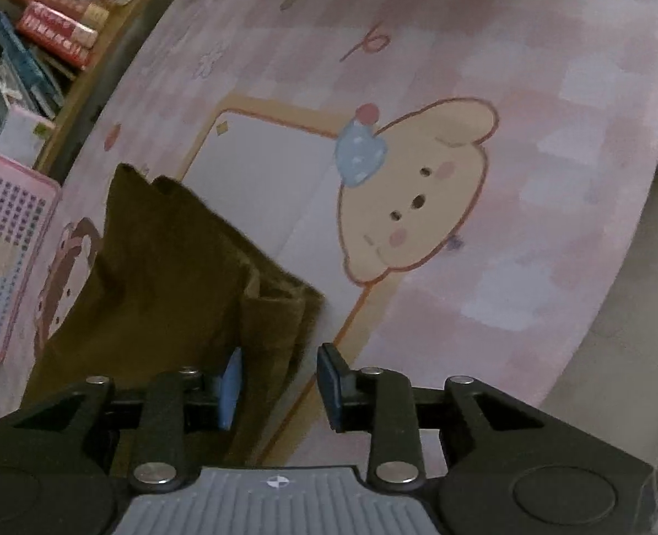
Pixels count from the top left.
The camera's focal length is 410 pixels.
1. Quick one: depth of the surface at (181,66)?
369 mm
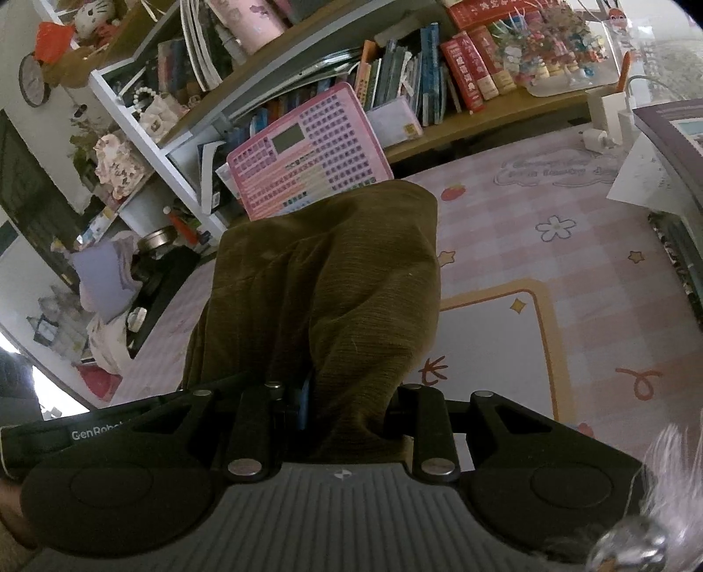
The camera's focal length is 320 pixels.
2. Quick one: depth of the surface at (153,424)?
65 mm
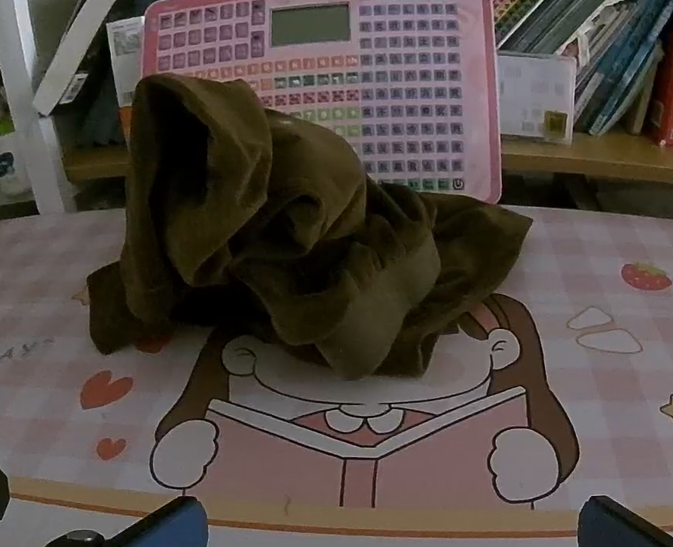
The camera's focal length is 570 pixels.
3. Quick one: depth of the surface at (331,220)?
261 mm
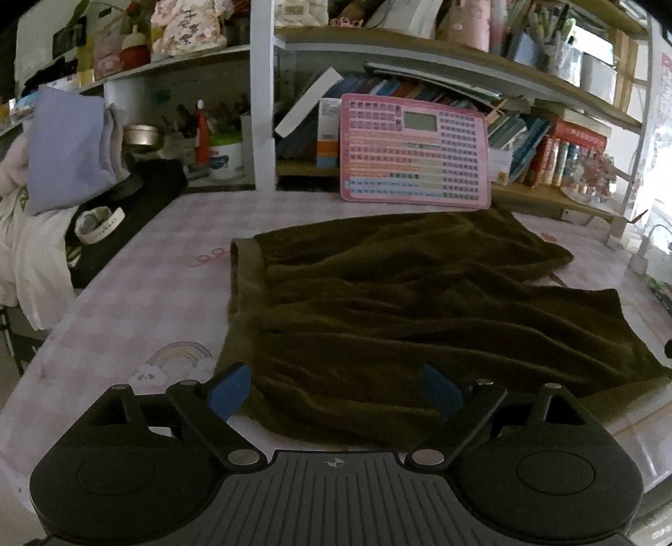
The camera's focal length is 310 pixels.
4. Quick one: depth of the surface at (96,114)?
366 mm
